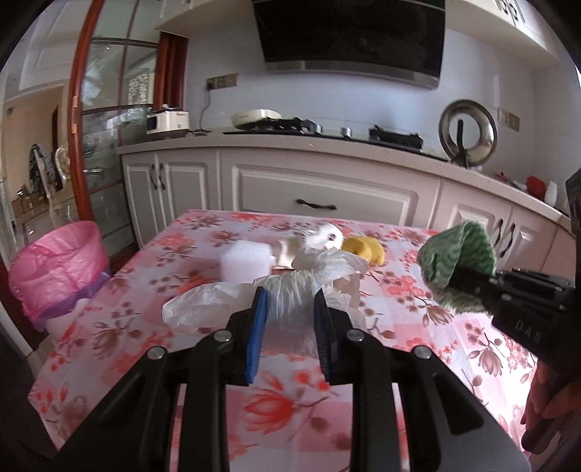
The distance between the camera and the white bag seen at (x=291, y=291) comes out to 0.125 meters.
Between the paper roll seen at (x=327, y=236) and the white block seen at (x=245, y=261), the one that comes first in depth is the white block.
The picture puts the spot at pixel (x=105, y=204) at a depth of 1.065 meters.
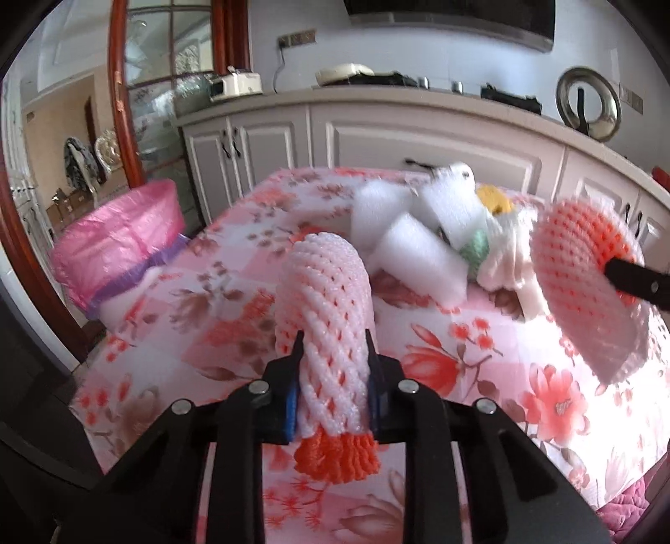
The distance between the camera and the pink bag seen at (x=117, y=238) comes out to 0.223 meters.
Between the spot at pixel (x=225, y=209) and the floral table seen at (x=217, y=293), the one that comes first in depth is the floral table seen at (x=217, y=293).
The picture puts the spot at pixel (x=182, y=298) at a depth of 0.243 meters.
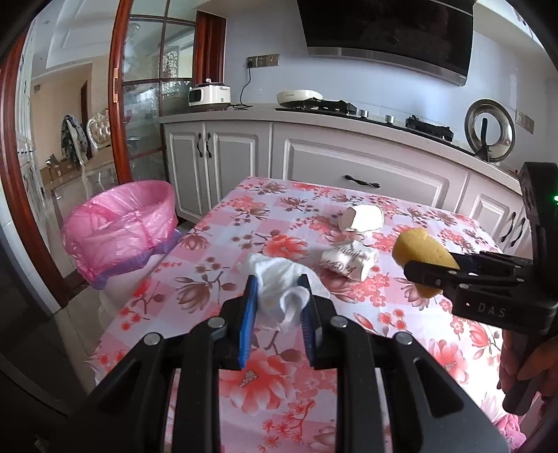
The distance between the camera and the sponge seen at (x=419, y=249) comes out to 0.157 meters.
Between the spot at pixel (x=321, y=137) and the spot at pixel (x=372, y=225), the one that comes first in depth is the spot at pixel (x=372, y=225).
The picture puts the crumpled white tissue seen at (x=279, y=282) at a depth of 0.119 meters.
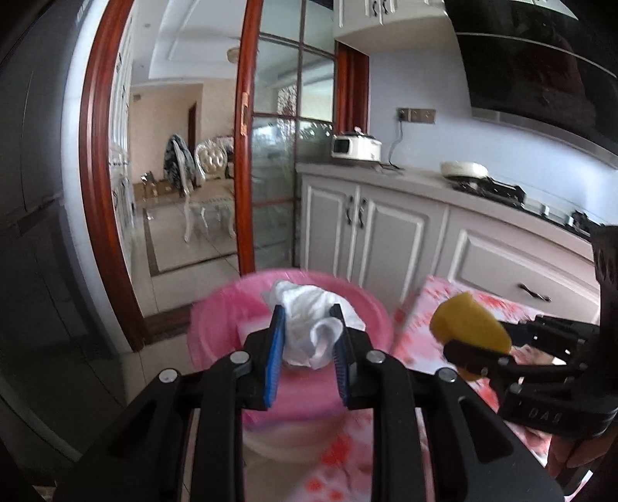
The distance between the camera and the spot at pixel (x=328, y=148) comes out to 1.468 meters.
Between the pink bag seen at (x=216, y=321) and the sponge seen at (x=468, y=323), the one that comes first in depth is the sponge.
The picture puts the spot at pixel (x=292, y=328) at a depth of 0.119 meters.
